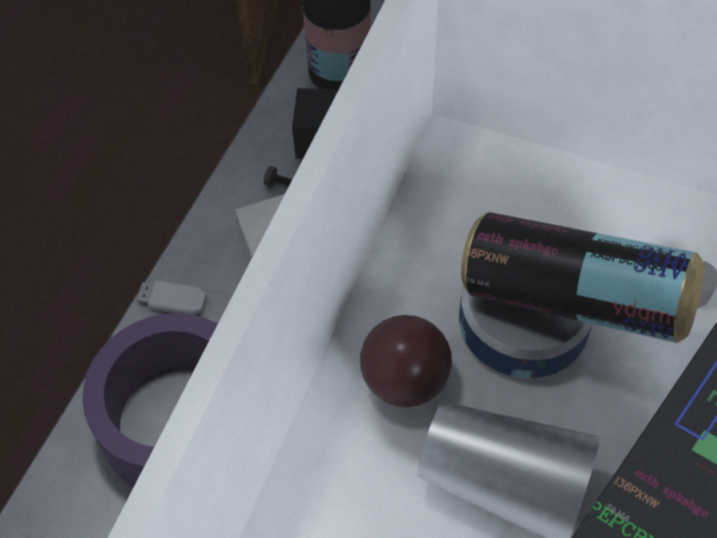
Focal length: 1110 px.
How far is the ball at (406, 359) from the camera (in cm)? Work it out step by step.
Physical size ~ 5.5 cm
Edges: (373, 393), (438, 328)
Size in the image = sqrt((438 - 373)**2 + (393 - 328)**2) = 92 px
Distance from the camera = focal length * physical size / size in the image = 1110 * 5.5 / 92 = 66.4 cm
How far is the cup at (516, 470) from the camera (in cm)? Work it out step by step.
Physical size ~ 9.3 cm
Edges: (424, 444), (586, 491)
Size in the image = sqrt((586 - 424)**2 + (491 - 444)**2) = 169 px
Distance from the camera = focal length * physical size / size in the image = 1110 * 9.3 / 169 = 61.1 cm
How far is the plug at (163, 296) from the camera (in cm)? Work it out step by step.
Physical size ~ 4.5 cm
Edges: (139, 292), (204, 303)
Size in the image = sqrt((204 - 139)**2 + (303 - 292)**2) = 66 px
Distance from the camera = focal length * physical size / size in the image = 1110 * 4.5 / 66 = 75.7 cm
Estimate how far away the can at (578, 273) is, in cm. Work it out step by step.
Physical size ~ 13.7 cm
Edges: (464, 248), (698, 300)
Size in the image = sqrt((698 - 464)**2 + (300 - 248)**2) = 240 px
Distance from the camera = focal length * physical size / size in the image = 1110 * 13.7 / 240 = 63.4 cm
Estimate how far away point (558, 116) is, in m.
0.775
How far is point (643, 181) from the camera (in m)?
0.788
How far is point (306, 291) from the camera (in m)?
0.631
